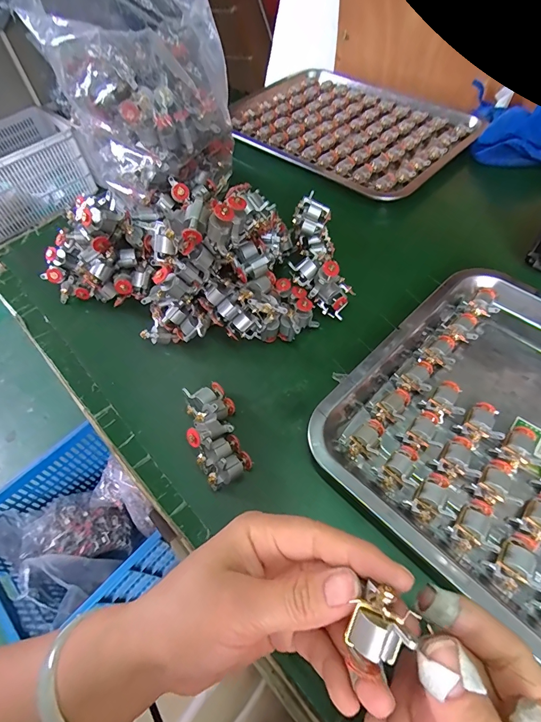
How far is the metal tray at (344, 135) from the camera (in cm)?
55.4
